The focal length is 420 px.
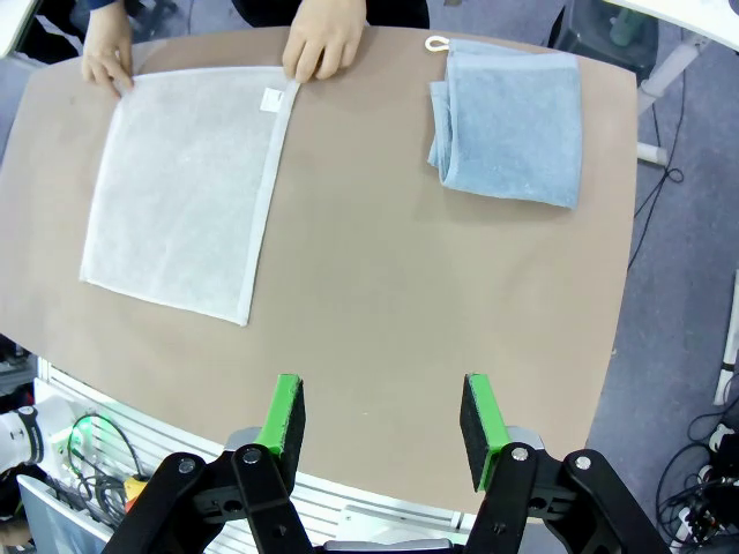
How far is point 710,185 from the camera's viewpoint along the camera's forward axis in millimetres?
1145

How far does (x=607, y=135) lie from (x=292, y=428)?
0.495 meters

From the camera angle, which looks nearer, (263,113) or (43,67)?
(263,113)

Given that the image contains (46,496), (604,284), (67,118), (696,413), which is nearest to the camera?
(604,284)

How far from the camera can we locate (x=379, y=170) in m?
0.487

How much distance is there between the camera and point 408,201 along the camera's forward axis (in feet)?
1.576

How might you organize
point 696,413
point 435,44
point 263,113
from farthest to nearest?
point 696,413 > point 263,113 > point 435,44

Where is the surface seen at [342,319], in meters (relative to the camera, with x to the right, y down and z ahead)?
(-0.035, 0.038, 0.497)

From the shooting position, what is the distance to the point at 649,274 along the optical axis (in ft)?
3.960

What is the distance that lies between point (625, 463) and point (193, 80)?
165.8 centimetres

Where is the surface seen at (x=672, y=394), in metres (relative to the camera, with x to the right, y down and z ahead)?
(1.071, 0.382, 1.185)

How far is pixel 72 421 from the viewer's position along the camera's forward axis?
29.16 inches

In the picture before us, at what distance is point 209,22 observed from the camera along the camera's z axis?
1.537 metres

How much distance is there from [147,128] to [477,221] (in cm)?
51.1

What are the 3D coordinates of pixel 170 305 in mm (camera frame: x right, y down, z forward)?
(-285, 26, 547)

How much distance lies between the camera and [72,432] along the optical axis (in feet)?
2.384

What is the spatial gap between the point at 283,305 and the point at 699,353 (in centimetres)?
145.8

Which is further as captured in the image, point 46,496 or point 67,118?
point 46,496

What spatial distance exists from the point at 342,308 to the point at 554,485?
0.413m

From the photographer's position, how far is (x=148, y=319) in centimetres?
55.5

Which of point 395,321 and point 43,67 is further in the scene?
point 43,67

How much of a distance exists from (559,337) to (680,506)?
145.6 centimetres

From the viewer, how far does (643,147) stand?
1.173 m
